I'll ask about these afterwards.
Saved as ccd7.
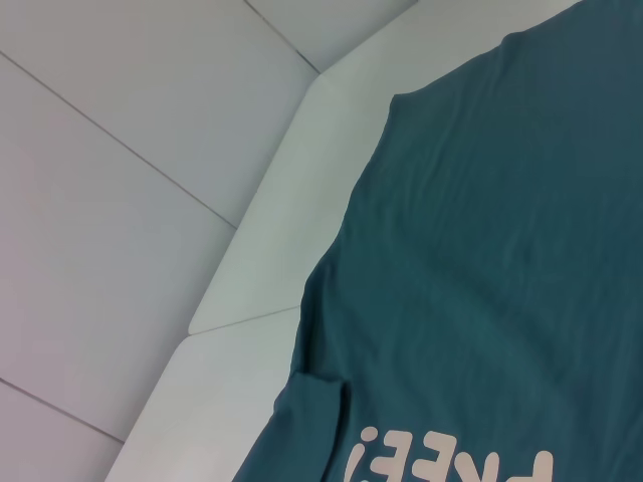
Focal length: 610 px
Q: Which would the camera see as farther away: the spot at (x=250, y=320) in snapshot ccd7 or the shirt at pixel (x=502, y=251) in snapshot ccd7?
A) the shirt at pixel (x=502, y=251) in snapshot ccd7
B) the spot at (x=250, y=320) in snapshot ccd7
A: B
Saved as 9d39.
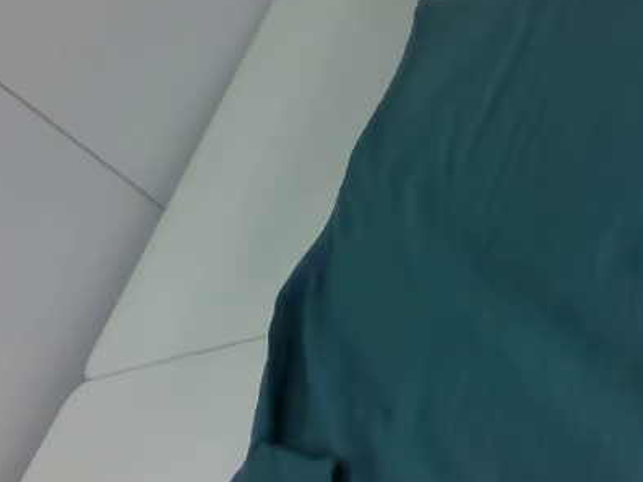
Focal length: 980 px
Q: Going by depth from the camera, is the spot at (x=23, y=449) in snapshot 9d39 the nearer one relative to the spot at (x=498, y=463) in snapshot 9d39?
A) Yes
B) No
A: B
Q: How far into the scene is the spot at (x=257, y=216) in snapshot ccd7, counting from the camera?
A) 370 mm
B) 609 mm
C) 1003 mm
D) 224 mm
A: C
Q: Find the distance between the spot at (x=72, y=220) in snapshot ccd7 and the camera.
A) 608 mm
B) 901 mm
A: B
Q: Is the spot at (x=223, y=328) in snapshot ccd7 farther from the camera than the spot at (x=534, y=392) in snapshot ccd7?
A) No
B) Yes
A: B
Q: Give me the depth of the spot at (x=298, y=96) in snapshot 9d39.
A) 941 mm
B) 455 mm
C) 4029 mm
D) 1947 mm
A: A
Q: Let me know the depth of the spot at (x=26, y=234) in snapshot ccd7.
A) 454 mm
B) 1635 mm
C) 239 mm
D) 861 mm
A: D
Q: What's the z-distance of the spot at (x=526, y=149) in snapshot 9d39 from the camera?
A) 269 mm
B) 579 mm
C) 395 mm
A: B
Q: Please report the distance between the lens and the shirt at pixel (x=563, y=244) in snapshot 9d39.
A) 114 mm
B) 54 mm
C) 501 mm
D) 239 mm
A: C
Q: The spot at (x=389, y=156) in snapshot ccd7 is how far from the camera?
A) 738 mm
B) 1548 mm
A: A
